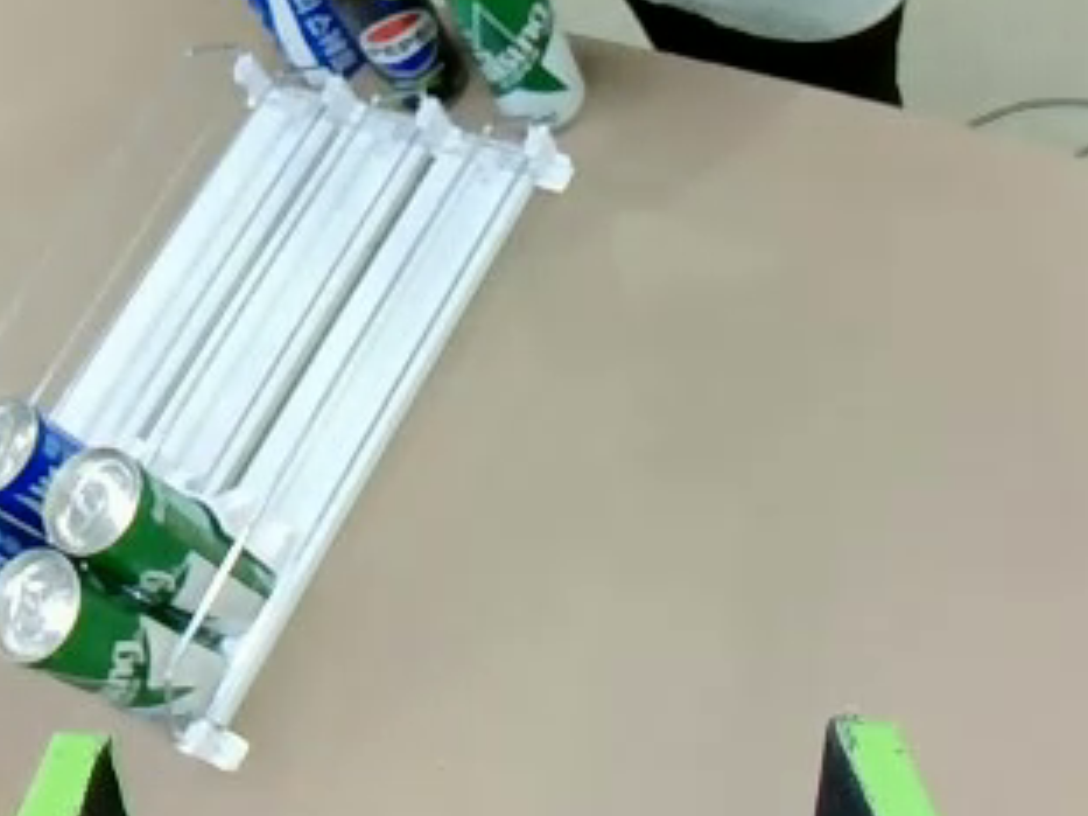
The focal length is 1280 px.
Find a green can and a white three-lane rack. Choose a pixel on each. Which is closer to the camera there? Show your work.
Green can: pixel (505, 8), depth ≈ 64.7 cm
White three-lane rack: pixel (257, 372), depth ≈ 71.3 cm
Comparison: 64.7 < 71.3
Closer: green can
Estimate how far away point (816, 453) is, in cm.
59.7
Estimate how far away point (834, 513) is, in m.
0.580
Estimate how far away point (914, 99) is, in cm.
173.9
